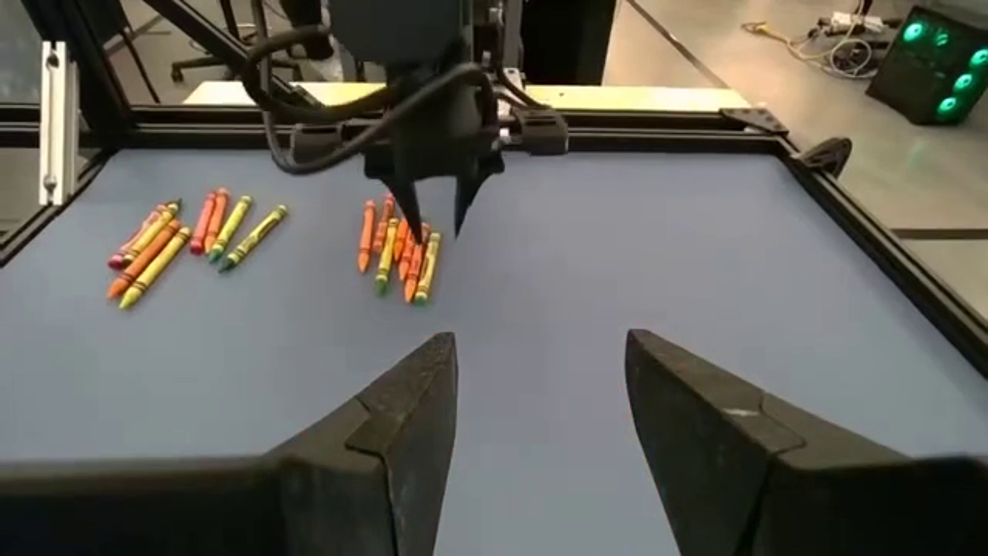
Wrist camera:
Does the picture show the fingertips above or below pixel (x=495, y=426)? above
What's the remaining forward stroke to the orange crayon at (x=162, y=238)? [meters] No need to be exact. ~0.30m
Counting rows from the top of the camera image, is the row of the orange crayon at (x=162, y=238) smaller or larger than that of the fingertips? smaller
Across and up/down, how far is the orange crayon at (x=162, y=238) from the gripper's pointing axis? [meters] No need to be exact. left by 0.28m; down by 0.06m
